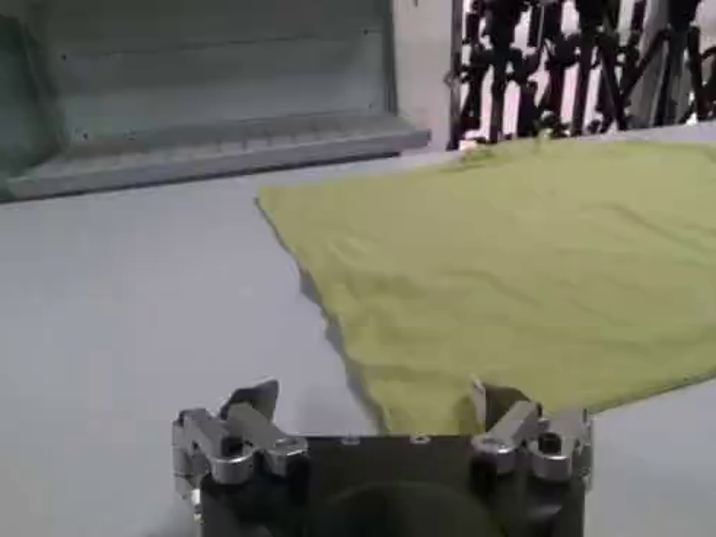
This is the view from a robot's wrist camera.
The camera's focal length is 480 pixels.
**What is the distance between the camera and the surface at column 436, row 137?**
1.48 m

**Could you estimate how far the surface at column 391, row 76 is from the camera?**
1.37 m

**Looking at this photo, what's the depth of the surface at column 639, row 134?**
0.70 m

